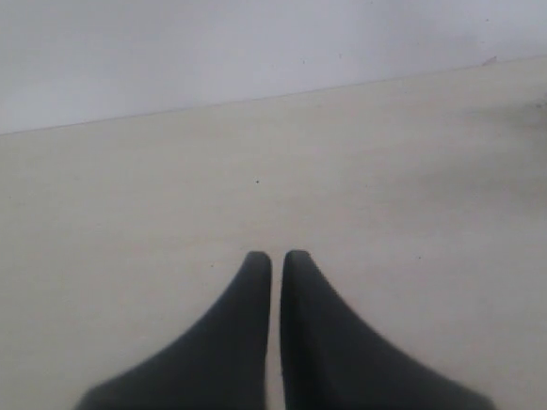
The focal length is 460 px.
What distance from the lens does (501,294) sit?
1.095ft

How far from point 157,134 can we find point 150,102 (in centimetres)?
7.3

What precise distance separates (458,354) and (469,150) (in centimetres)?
25.9

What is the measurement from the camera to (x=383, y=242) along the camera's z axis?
15.41 inches

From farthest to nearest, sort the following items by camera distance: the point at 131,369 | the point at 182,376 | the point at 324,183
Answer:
the point at 324,183 > the point at 131,369 > the point at 182,376

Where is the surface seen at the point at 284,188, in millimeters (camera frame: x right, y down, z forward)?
(12, -17, 473)

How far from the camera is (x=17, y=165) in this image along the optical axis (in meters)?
0.585

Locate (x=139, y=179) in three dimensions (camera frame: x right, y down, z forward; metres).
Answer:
(-0.151, -0.029, 0.526)

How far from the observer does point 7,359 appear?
0.344 metres

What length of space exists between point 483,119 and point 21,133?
0.621 metres

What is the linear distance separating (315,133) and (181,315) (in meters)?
0.295

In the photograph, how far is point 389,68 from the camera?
662 millimetres

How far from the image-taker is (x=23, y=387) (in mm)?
322

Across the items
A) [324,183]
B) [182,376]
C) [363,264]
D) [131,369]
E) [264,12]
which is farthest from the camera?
[264,12]

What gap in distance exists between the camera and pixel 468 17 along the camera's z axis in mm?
628

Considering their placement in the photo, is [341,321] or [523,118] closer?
[341,321]

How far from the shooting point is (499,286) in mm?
340

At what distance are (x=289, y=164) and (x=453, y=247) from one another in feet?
0.663

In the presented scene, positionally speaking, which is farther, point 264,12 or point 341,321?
point 264,12

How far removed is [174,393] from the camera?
0.057 metres

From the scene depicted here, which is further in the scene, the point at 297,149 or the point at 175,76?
the point at 175,76

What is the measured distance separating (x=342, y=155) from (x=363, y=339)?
450 millimetres

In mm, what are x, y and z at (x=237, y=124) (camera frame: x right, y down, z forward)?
(-47, -107, 609)
